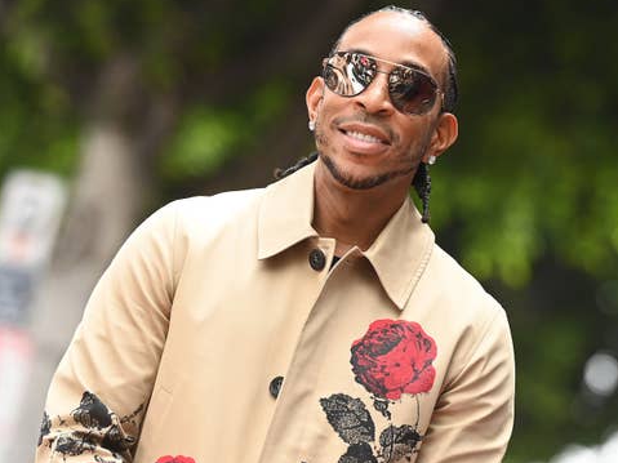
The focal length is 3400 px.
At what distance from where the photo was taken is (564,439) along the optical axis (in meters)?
40.5

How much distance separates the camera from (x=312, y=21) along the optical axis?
75.8ft

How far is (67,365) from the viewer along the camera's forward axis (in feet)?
19.2

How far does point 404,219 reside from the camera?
247 inches

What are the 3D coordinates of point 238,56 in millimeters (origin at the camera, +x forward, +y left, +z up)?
(25133, 525, 1298)

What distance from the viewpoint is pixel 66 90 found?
959 inches

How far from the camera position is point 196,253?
19.3 ft

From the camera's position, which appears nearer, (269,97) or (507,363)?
(507,363)

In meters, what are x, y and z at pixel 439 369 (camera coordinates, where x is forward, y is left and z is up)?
(5.88, -0.23, -0.24)

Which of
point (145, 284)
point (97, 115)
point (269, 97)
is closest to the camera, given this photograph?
point (145, 284)

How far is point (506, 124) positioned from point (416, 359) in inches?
795

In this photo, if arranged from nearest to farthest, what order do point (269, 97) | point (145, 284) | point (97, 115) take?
point (145, 284)
point (97, 115)
point (269, 97)

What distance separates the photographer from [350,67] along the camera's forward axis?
598cm

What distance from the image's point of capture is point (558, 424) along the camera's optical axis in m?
39.3

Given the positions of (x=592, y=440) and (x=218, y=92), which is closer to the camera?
(x=218, y=92)

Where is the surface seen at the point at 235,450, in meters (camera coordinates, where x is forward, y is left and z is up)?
(5.76, 0.12, -0.37)

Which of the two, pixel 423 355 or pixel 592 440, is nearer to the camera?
pixel 423 355

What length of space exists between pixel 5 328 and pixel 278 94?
10057 mm

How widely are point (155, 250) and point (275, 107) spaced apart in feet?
77.0

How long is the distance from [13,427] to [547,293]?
67.7 ft

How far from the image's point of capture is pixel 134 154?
24.0m

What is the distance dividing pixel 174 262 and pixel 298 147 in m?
18.4

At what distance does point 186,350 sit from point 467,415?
0.53 m
